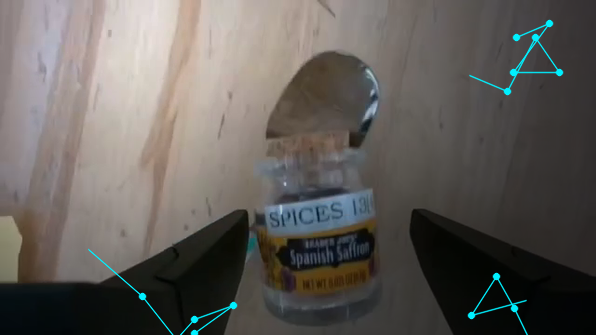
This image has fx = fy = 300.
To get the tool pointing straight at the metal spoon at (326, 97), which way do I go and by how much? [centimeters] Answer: left: 0.1 and up: 4.2
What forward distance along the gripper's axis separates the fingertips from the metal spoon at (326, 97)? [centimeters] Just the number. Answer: 1.7
